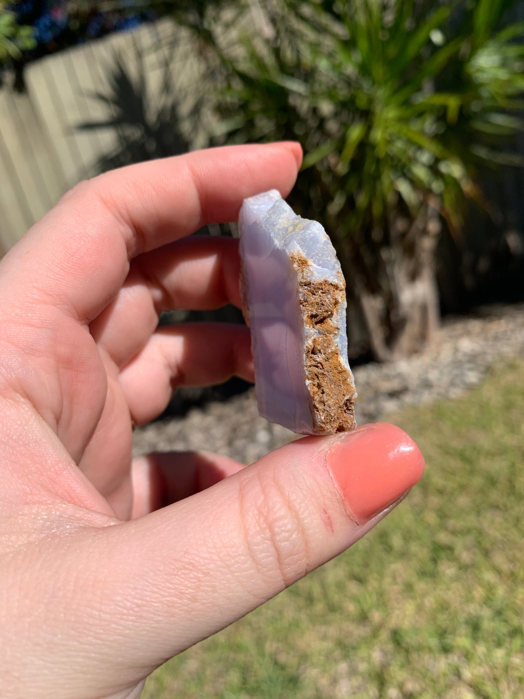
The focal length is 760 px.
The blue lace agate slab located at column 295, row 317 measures 19 mm across.
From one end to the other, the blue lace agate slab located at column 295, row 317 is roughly 48 mm.
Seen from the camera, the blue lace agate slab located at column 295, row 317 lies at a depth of 146 mm.
